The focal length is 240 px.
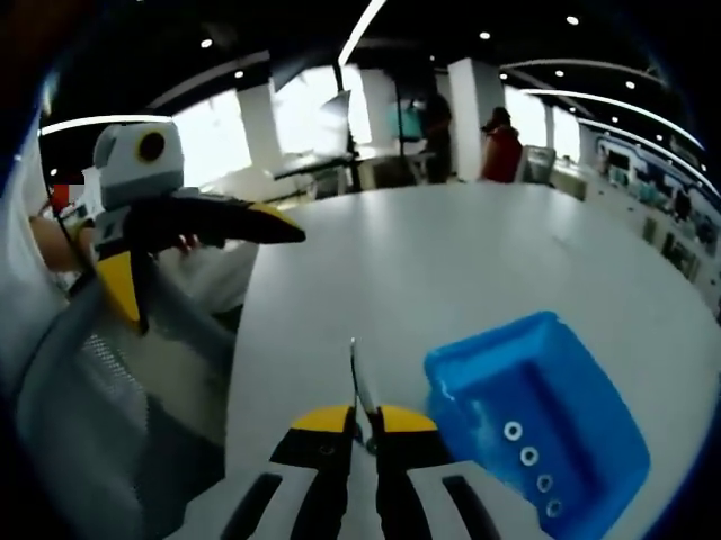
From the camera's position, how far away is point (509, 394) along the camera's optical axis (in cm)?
15.2

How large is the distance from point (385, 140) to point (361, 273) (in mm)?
3970

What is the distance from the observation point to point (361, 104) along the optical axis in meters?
3.057

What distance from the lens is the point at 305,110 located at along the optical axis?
296.6cm

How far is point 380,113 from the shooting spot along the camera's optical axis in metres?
3.155

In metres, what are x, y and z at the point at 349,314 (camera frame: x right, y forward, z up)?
(-0.015, 0.258, -0.028)

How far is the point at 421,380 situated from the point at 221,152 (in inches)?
172.80

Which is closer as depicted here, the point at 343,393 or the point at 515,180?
the point at 343,393

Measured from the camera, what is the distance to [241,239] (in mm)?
161

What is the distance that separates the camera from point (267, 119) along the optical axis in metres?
2.924

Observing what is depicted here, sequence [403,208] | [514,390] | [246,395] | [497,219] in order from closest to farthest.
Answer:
1. [514,390]
2. [246,395]
3. [497,219]
4. [403,208]

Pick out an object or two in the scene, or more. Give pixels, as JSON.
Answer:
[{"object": "blue container", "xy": [586, 384]}]

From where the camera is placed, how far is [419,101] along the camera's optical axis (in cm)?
146.5

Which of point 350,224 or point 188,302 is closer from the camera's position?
point 188,302

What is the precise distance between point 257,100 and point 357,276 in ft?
13.725

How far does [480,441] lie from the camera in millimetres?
128

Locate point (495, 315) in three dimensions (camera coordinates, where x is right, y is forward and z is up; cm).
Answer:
(14.2, 23.0, -2.9)

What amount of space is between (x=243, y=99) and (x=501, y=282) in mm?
4374
